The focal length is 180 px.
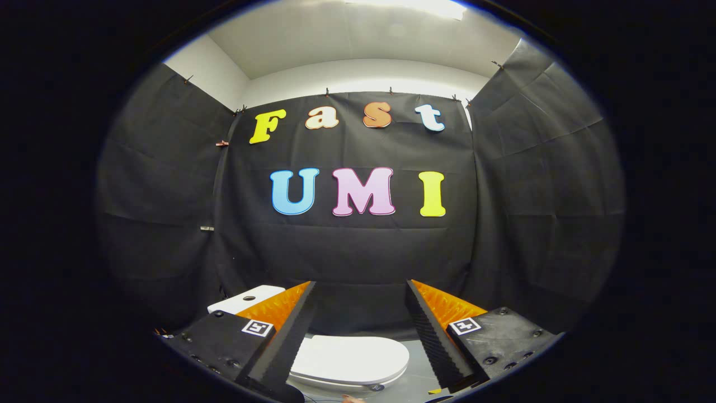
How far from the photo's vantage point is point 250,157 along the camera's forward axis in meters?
1.122

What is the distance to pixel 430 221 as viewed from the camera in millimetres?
996

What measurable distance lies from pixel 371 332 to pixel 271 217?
3.403 feet

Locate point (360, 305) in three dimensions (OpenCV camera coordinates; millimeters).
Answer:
(-16, 637, 924)

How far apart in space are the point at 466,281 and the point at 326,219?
0.978m

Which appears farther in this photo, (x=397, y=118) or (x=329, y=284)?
(x=397, y=118)

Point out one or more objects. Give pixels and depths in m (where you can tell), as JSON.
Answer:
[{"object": "pale grey floor", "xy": [417, 364]}, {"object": "black cloth booth wall", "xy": [347, 252], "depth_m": 0.961}]

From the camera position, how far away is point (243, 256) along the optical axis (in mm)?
989

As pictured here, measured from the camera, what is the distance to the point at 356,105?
1186 millimetres

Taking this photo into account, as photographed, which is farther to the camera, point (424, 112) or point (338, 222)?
point (424, 112)

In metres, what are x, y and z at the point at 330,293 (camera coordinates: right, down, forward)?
(-0.185, 0.550, 0.936)

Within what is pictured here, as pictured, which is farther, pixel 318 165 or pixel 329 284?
pixel 318 165

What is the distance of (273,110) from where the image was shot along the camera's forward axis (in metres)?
1.225

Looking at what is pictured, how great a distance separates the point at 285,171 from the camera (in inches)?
42.54

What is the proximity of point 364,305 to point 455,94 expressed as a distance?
6.704ft

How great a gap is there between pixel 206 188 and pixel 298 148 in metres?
0.799

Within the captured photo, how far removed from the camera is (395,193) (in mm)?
1032

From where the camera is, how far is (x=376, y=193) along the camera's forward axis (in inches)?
40.63
